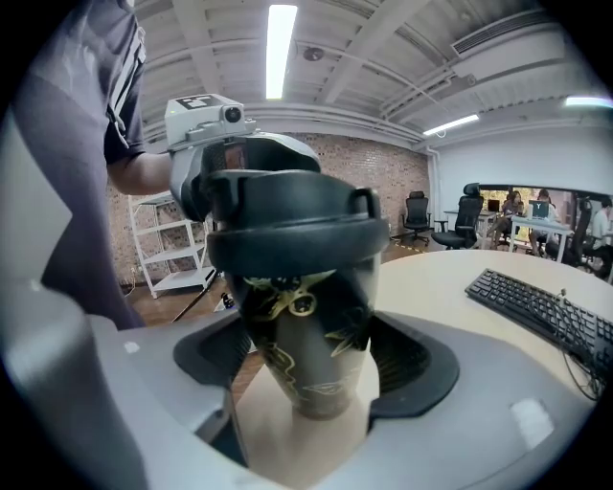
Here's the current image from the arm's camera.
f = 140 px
A string stretched from the spot at (x=266, y=212) to the travel cup located at (x=306, y=336) would measure 5.3 centimeters.
The spot at (x=261, y=121) and the spot at (x=379, y=158) differ in depth, and the closer of them is the spot at (x=261, y=121).
Comparing the travel cup located at (x=306, y=336) with the spot at (x=418, y=278), the nearer to the camera is the travel cup located at (x=306, y=336).
From the spot at (x=255, y=335) to the spot at (x=379, y=158) it is 373.8 centimeters.
